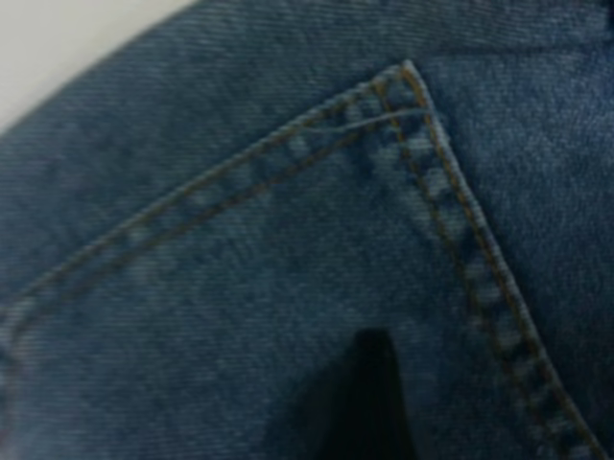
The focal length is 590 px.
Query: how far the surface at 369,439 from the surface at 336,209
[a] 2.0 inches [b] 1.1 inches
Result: a
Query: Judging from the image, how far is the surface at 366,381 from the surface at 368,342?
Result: 0.6 inches
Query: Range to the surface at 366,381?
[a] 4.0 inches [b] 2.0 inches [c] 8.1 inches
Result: a
